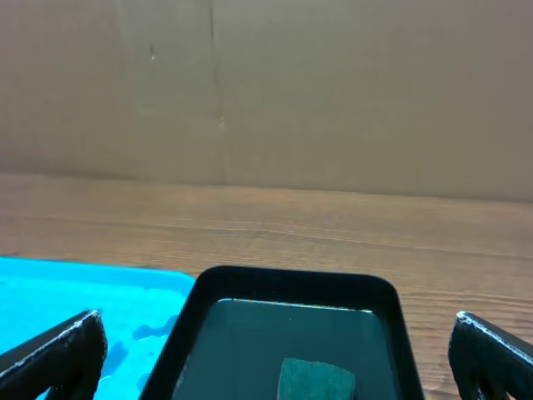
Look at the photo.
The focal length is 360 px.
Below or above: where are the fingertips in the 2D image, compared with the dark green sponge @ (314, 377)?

Above.

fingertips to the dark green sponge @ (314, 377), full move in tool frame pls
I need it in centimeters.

Right by 2.8 cm, down by 15.3 cm, forward by 11.0 cm.

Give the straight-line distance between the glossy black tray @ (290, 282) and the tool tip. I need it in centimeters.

26.9 cm.

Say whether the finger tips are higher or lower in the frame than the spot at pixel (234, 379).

Higher.

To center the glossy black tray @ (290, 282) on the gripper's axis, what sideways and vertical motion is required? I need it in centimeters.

Right by 1.3 cm, down by 15.4 cm.

